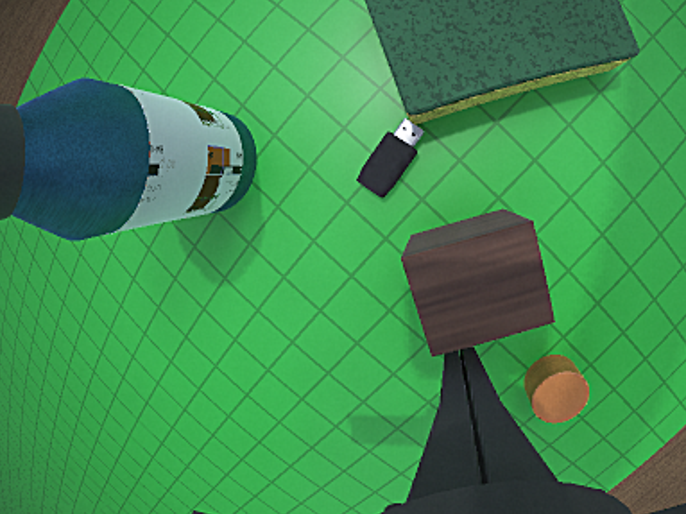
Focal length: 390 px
What distance separates the plug located at <391, 158> from the camera in inches? 6.2 inches
Which lies at a shorter distance from the camera: the block located at <477, 280> or point <27, 251>? the block located at <477, 280>
What is the distance between the sponge located at <495, 18> and the cylinder located at <556, 389>, measured point to point in inches? 6.4 inches
Please tell me the depth of the sponge located at <495, 18> as seen from the camera. Measure in inches. 4.7 inches
